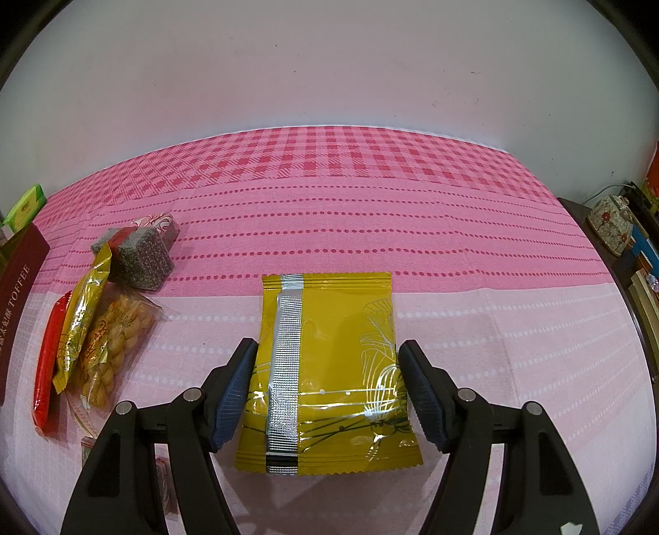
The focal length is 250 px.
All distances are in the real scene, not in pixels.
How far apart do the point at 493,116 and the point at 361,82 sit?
0.759 feet

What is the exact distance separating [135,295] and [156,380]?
52 mm

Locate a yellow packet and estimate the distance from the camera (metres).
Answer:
[342, 354], 0.102 metres

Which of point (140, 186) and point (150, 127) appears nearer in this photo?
point (140, 186)

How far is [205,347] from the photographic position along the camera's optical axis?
122 millimetres

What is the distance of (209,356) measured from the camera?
0.118m

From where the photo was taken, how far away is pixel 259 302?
140 millimetres

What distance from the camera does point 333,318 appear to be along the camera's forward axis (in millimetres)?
112

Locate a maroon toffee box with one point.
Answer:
(17, 288)

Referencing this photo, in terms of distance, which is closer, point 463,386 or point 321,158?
point 463,386

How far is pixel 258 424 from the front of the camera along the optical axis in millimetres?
84

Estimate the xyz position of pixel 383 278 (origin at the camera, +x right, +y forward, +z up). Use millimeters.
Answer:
(28, 126, 1)

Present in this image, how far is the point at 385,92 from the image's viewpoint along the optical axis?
28.8 centimetres

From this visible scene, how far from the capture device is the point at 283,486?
0.081m

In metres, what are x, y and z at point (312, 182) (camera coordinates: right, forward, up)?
(-0.014, 0.217, 0.087)

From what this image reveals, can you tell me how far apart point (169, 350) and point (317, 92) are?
14.05 inches

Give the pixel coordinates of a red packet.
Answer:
[47,371]

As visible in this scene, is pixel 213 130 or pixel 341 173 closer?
pixel 341 173

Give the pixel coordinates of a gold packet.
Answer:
(82, 321)

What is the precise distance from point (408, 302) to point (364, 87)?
320mm

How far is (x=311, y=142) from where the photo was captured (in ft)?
0.925
